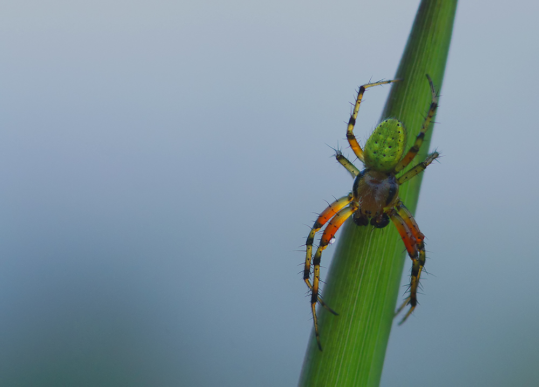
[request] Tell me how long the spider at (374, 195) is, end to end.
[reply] I'd put the spider at (374, 195) at 1.3 cm.
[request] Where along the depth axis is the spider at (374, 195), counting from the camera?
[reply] 2.6 cm.
